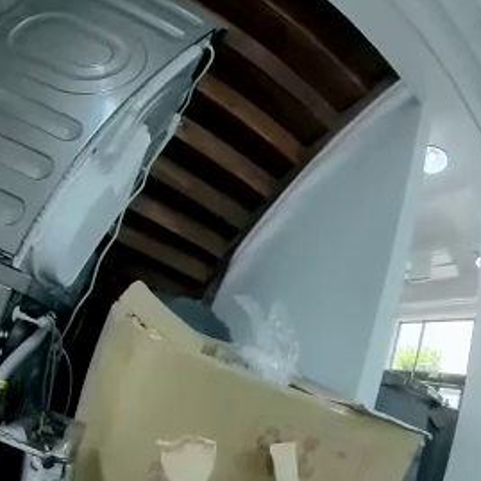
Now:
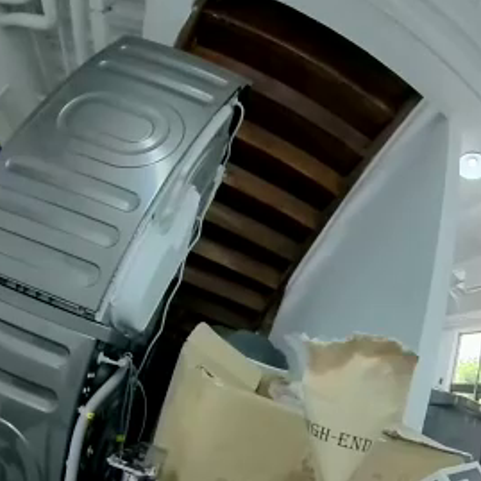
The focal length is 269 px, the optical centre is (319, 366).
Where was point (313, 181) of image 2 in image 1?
[273, 147]
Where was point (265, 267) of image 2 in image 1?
[211, 233]
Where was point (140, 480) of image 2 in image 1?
[45, 463]
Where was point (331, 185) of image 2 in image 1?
[291, 153]
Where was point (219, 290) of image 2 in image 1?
[158, 255]
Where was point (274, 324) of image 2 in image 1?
[217, 296]
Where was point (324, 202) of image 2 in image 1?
[282, 171]
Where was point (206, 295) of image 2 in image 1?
[144, 260]
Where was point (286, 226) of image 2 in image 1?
[239, 191]
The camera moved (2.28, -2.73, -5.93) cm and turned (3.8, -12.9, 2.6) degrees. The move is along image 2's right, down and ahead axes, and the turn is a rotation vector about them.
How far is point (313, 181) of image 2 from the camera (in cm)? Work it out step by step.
In image 1: (273, 147)
Lens distortion: too large to triangulate
Depth by eye ≈ 145.7 cm
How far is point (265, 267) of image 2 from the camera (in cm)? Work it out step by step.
In image 1: (211, 233)
Lens distortion: too large to triangulate
Depth by eye ≈ 199.6 cm
